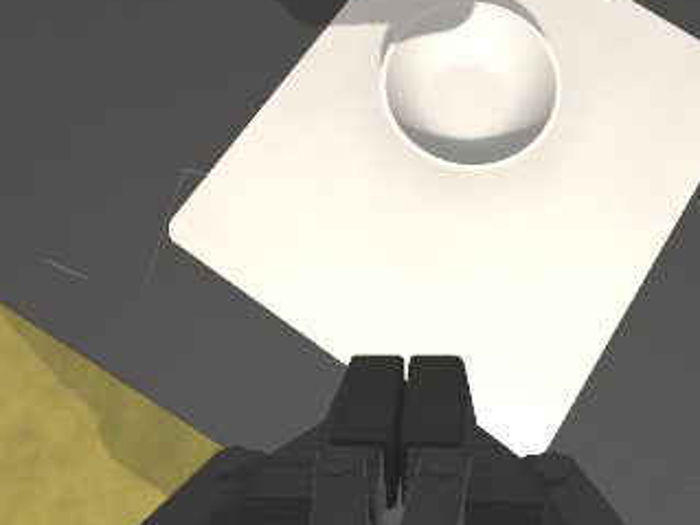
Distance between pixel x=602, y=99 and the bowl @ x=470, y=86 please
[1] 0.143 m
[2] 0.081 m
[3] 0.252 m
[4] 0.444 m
2
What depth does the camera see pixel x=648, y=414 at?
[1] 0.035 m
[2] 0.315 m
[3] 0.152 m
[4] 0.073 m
2
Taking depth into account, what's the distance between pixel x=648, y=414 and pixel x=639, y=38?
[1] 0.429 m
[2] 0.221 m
2
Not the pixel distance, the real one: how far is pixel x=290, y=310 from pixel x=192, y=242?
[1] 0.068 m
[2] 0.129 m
1
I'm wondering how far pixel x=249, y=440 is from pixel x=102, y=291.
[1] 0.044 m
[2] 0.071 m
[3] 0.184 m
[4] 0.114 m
4
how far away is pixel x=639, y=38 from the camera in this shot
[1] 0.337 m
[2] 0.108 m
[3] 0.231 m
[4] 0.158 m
1
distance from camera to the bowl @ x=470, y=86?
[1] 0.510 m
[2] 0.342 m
2
